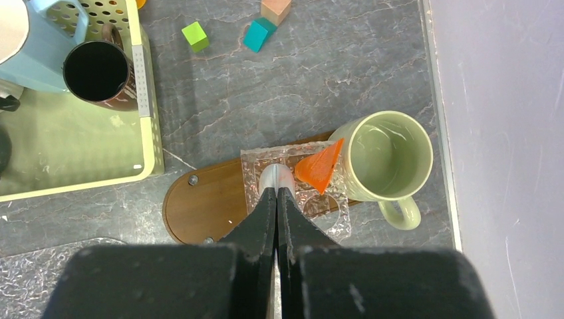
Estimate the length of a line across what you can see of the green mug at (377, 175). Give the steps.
Actual size ~ 9.1 cm
Edges: (346, 185), (432, 159)
Size in the image = sqrt((432 - 346)**2 + (185 - 159)**2) = 90 px
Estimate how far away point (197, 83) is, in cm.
39.0
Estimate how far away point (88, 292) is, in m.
0.031
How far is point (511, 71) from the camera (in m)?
0.345
